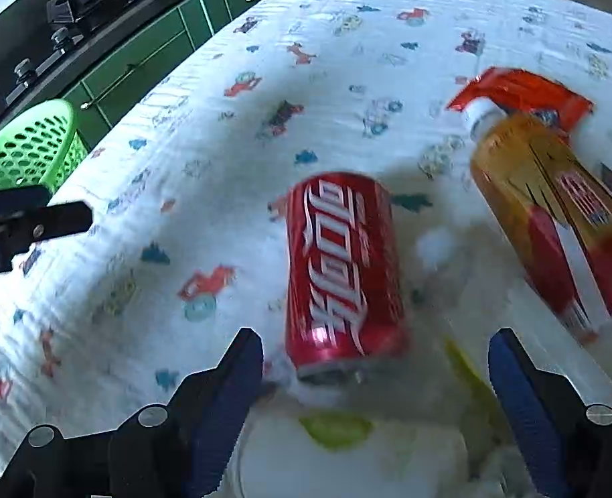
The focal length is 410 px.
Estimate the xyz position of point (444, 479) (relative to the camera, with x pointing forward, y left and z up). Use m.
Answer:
(0.131, -0.048, -0.087)

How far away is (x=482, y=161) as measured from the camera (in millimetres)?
235

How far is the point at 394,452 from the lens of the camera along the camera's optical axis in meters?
0.14

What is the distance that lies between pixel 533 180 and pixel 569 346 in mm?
93

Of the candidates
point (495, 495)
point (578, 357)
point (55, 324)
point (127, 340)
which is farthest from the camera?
point (55, 324)

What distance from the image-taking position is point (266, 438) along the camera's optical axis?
0.529ft

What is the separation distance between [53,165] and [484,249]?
43.5cm

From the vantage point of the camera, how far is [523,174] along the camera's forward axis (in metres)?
0.21

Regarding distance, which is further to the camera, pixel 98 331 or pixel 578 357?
pixel 98 331

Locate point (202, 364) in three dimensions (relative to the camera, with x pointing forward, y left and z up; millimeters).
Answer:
(256, 69, -75)

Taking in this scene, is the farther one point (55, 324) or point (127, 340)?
point (55, 324)

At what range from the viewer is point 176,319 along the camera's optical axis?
27.8 cm

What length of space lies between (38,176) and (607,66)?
80.8 cm

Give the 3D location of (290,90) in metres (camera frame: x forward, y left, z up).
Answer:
(0.382, 0.019, 0.153)

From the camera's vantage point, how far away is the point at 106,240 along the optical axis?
33.4 cm

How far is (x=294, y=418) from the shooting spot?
16.5cm

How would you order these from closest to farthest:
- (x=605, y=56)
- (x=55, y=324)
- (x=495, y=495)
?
(x=495, y=495), (x=55, y=324), (x=605, y=56)

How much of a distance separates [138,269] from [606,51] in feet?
1.72

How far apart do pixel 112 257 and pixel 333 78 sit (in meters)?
0.26

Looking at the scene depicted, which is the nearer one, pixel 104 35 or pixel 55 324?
pixel 55 324

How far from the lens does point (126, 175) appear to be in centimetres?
37.3

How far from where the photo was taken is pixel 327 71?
1.266 ft

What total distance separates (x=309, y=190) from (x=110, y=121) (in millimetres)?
724
